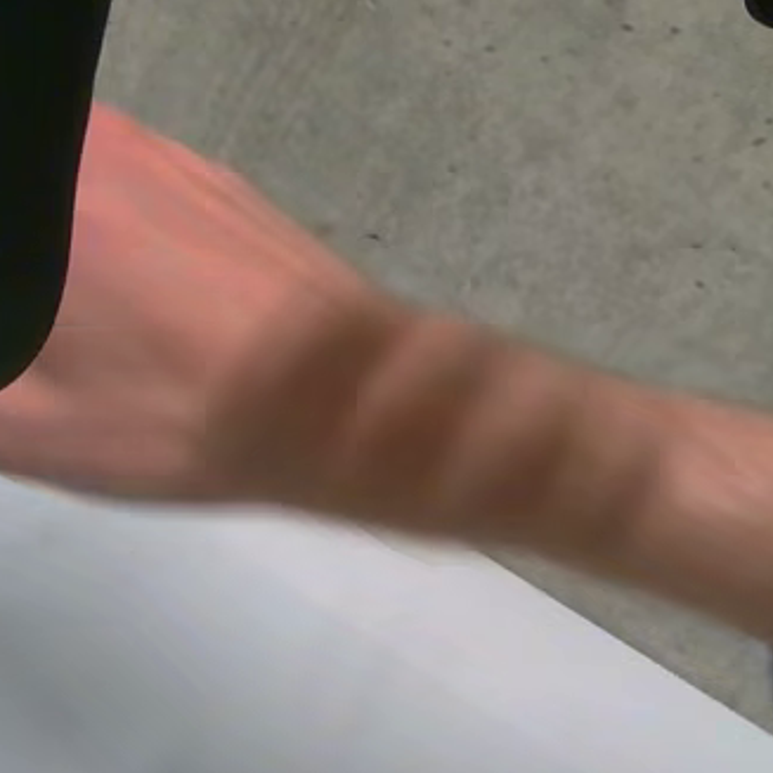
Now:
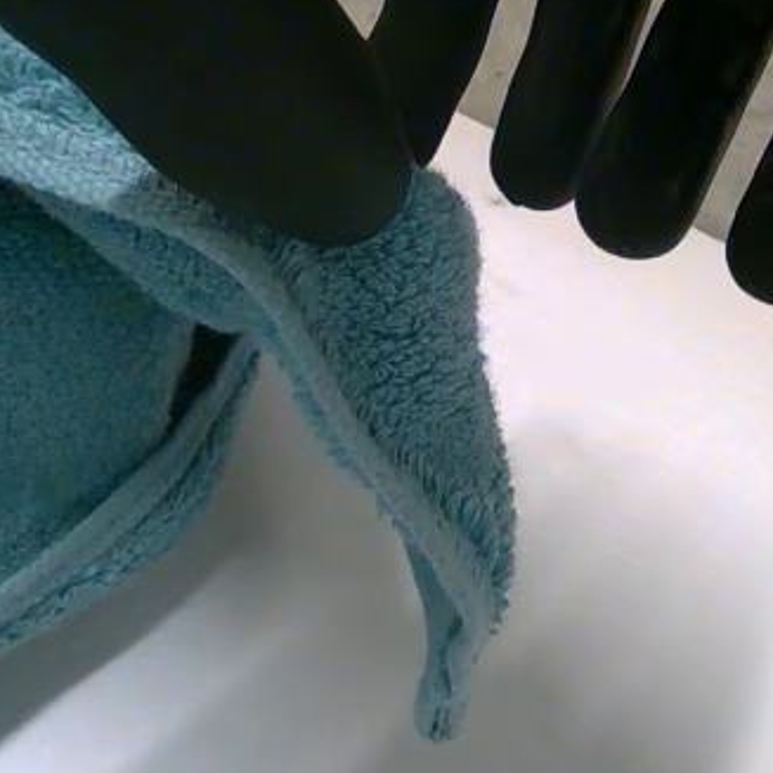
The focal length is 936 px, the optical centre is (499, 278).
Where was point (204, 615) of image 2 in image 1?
out of view
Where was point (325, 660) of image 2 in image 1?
out of view
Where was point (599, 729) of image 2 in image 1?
out of view
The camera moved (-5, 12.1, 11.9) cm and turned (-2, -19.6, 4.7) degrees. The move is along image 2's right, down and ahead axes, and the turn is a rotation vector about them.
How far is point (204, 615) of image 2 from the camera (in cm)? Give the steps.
Match in image 1: out of view, so can't triangulate
Estimated depth ≈ 26.2 cm
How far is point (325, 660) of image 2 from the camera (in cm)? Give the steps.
Match in image 1: out of view, so can't triangulate
Estimated depth ≈ 26.4 cm
